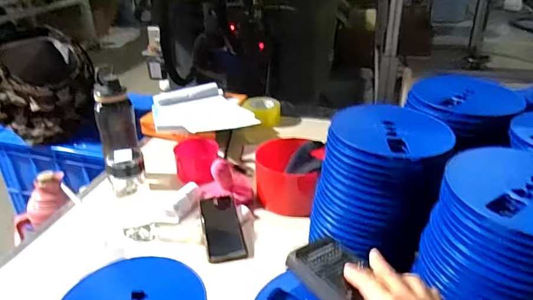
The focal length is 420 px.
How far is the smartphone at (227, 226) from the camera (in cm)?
82.9
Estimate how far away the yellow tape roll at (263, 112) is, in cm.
130.2
